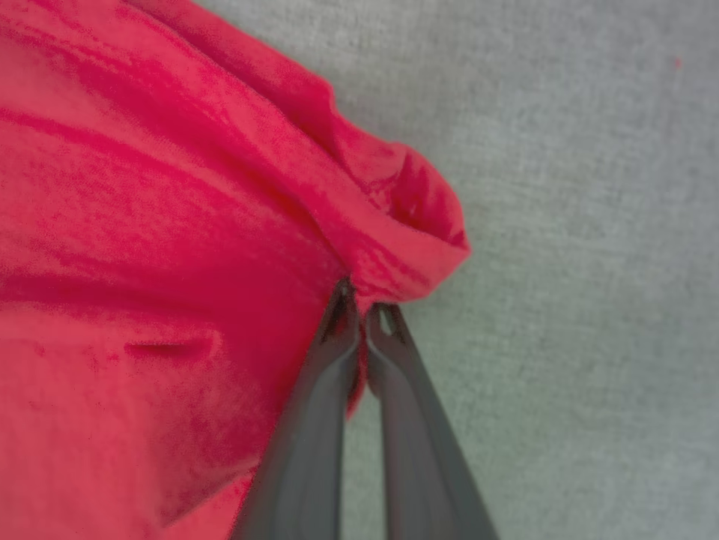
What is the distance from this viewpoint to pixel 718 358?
119 millimetres

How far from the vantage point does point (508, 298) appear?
111 millimetres

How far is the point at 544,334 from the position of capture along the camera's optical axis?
112 mm

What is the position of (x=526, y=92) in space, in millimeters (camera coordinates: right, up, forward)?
(46, 49, 101)

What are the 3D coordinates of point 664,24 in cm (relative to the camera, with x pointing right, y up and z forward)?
(8.9, 7.2, 10.2)

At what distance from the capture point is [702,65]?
105mm

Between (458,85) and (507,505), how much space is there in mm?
134

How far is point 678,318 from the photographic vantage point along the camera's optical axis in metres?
0.12

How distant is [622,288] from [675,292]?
20 mm

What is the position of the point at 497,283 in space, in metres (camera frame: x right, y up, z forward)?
(0.041, -0.004, 0.110)

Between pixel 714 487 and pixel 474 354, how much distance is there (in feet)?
0.37

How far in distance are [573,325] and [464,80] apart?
3.12 inches

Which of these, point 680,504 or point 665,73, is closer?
point 665,73

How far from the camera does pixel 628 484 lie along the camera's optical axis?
125 mm

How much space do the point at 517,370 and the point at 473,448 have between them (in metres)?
0.03

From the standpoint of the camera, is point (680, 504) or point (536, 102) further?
point (680, 504)

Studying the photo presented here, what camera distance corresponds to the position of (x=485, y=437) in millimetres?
117

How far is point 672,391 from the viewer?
0.391 feet

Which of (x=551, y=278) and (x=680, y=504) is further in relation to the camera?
(x=680, y=504)

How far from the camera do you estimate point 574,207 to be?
4.18 inches

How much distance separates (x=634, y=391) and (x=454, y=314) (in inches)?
2.61
